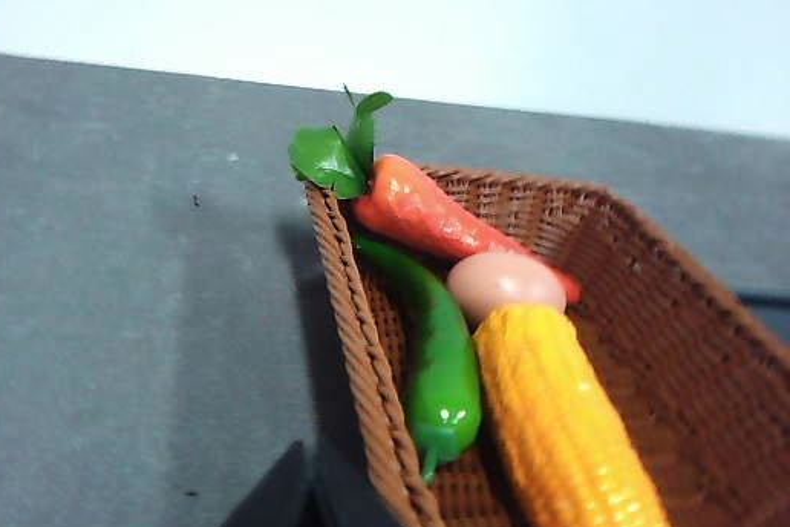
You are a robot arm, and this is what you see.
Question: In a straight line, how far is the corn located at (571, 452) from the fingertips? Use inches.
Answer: 5.8 inches.

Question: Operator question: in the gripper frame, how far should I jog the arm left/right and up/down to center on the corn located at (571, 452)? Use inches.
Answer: Right: 3.5 inches, down: 2.5 inches.

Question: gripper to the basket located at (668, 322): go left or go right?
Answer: Right.

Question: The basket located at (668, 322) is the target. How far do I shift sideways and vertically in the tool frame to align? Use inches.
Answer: Right: 6.9 inches, down: 2.5 inches.

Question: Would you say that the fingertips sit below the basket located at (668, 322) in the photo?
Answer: Yes.

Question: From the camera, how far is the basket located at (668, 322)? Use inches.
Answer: 13.7 inches.

